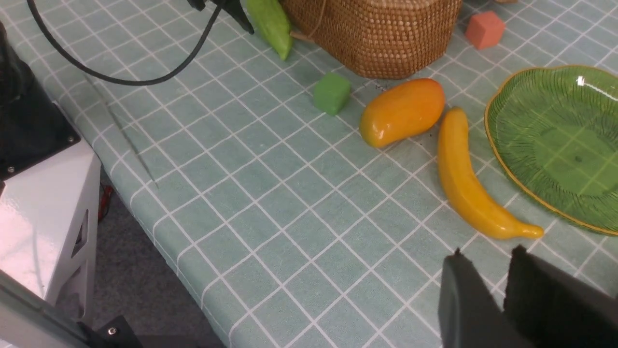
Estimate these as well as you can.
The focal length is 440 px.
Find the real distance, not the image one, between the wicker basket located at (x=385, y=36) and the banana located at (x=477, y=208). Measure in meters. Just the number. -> 0.240
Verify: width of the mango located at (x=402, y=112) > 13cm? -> No.
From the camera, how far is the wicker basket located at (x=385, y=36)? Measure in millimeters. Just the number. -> 546
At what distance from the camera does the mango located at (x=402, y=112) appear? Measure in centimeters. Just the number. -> 51.1
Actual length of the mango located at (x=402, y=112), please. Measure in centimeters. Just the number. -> 11.2
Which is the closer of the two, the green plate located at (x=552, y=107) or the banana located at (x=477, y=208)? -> banana
